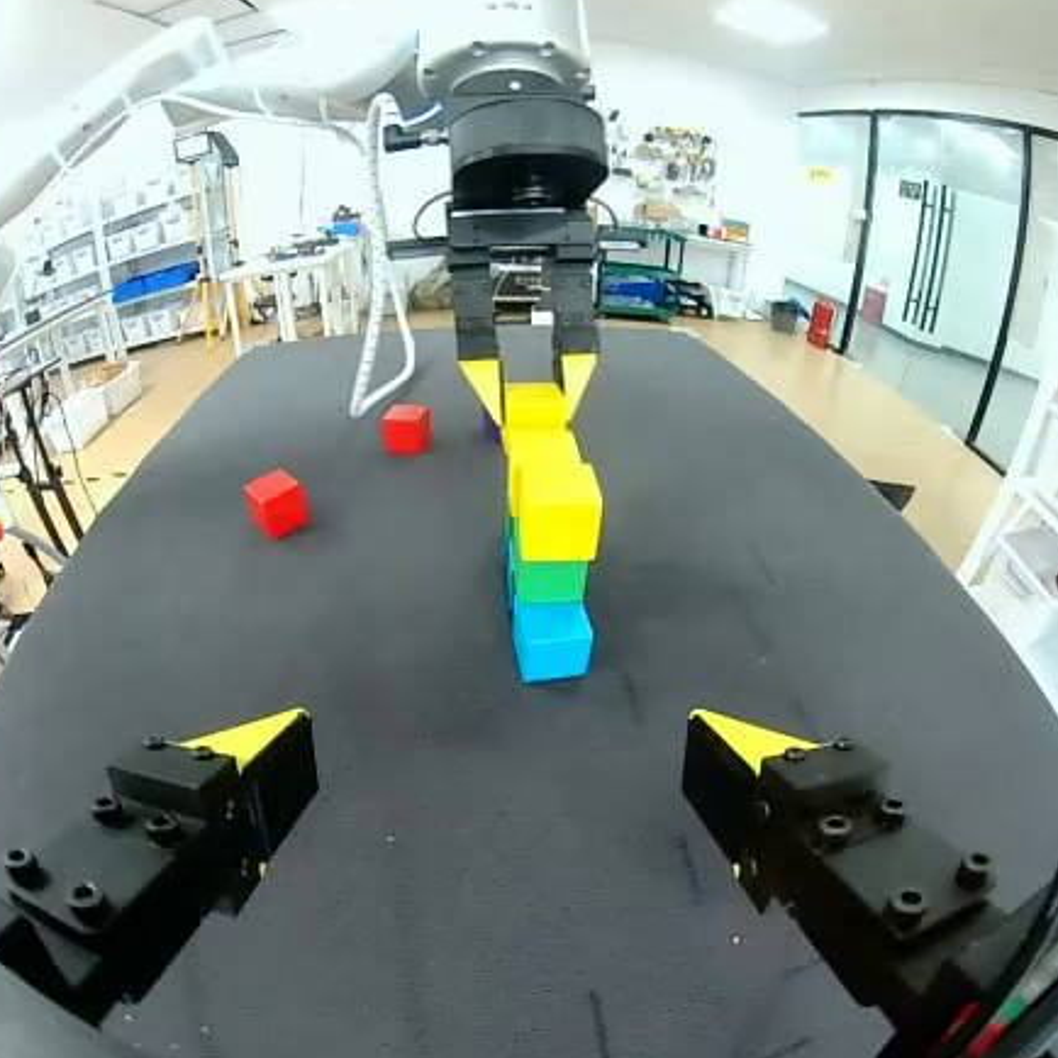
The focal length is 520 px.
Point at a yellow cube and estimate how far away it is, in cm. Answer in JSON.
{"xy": [559, 496], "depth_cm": 19.6}
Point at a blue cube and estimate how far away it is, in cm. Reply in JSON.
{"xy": [554, 635], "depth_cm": 21.9}
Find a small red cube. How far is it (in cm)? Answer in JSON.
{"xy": [408, 422], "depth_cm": 38.4}
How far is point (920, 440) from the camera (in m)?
2.469
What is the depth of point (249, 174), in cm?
305.8
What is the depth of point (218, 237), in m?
3.163
